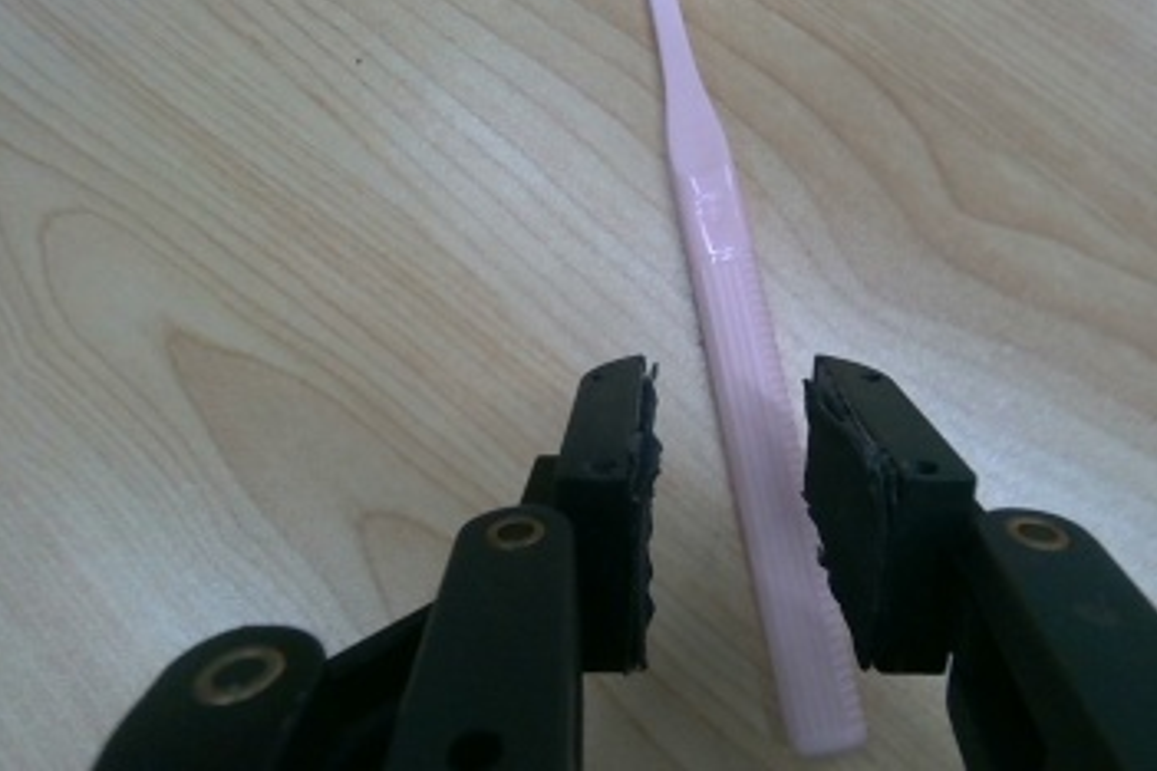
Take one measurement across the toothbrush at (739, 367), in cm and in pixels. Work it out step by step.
True size: about 1.4 cm
Edges: (709, 374), (780, 358)
Size in the image = sqrt((780 - 709)^2 + (374 - 358)^2) = 73 px
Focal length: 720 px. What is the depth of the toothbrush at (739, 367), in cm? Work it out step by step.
Distance from the camera = focal length * true size / size in the image = 720 * 1.4 / 73 = 13.8 cm
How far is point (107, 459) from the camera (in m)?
0.14
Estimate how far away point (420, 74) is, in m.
0.16
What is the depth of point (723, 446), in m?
0.13
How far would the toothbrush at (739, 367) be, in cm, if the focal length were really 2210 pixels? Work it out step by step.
Distance from the camera = focal length * true size / size in the image = 2210 * 1.4 / 73 = 42.4 cm
